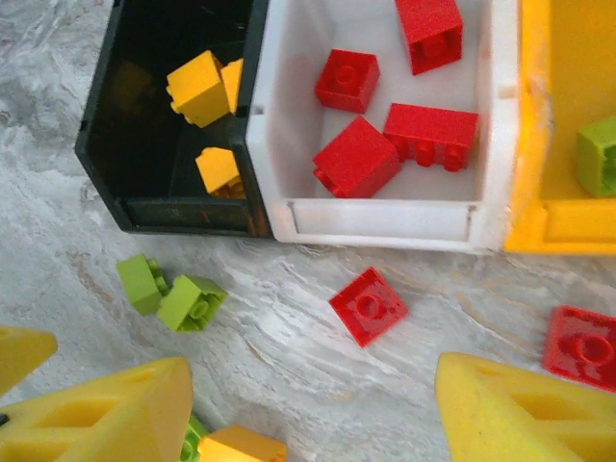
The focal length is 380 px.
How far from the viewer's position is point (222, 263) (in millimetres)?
266

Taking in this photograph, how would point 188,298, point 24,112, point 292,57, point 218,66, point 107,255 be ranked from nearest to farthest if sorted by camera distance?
1. point 292,57
2. point 188,298
3. point 218,66
4. point 107,255
5. point 24,112

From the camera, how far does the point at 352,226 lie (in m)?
0.201

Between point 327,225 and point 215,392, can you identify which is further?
point 215,392

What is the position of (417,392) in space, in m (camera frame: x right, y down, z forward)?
(0.059, 0.089, 0.206)

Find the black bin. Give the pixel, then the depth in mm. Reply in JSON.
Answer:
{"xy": [96, 144], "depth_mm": 233}

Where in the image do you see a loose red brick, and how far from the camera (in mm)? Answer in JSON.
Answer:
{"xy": [368, 306], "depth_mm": 206}

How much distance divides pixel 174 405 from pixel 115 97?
22.7 cm

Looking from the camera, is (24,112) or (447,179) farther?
(24,112)

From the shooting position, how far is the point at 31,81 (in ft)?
1.304

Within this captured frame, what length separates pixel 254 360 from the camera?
0.794ft

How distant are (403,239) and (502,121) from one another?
0.237ft

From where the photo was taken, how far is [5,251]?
0.348 meters

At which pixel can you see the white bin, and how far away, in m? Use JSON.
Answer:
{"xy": [375, 219], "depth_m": 0.195}

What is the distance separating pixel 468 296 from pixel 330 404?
0.101 meters

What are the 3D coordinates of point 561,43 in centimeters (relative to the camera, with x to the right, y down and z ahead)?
(14.8, -11.0, 21.9)

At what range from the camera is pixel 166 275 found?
0.280m

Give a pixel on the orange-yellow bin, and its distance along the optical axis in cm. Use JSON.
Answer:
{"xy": [539, 231], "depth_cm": 16.6}

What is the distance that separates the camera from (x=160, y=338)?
0.884 feet

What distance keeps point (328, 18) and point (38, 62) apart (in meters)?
0.336

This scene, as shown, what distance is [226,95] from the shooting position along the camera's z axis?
27.5 cm
